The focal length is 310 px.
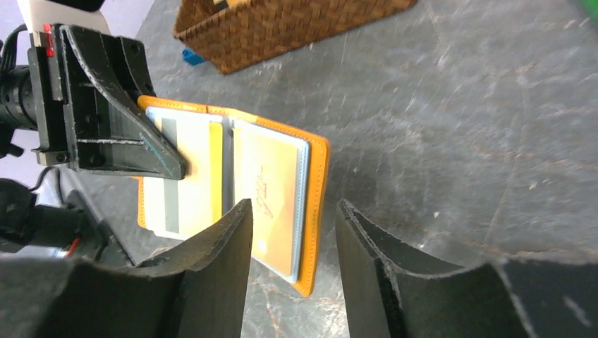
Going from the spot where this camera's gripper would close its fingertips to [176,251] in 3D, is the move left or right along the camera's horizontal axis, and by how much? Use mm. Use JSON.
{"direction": "left", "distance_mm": 32}

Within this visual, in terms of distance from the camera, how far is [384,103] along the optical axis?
25.8 cm

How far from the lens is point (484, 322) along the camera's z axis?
0.04 metres

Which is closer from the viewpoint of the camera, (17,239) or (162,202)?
(162,202)

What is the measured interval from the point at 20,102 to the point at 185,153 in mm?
138

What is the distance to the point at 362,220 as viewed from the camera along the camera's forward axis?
111 millimetres

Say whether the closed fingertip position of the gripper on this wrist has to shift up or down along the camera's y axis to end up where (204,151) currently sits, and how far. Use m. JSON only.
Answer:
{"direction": "up", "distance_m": 0.029}

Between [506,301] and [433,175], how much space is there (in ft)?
0.65

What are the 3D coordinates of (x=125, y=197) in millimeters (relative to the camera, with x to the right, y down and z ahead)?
(-260, 42, 458)

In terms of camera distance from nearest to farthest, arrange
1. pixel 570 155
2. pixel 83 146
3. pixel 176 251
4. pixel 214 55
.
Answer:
pixel 176 251 < pixel 570 155 < pixel 83 146 < pixel 214 55

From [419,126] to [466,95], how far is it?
0.126ft

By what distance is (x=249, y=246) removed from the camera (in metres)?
0.13

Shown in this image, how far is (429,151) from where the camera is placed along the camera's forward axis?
0.22 metres

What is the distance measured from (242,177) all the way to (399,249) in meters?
0.13

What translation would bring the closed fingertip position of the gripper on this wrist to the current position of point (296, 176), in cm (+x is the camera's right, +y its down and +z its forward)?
(0.1, -1.3, 2.0)

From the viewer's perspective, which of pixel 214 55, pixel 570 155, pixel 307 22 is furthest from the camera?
pixel 214 55

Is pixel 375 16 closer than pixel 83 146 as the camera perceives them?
No

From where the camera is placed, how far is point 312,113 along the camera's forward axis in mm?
299

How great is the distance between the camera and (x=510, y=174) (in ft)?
0.62

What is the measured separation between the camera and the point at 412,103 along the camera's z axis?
24.3 centimetres

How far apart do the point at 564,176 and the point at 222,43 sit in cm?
32.9

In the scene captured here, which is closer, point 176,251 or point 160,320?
point 160,320

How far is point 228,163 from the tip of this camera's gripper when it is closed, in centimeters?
7.4

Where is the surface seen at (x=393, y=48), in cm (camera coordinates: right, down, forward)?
(8.6, -10.8, 27.0)

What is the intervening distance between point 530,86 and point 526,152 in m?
0.05

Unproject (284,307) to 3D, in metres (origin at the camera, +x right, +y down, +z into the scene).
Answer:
(-0.011, 0.113, 0.250)

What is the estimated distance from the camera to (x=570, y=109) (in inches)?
7.22
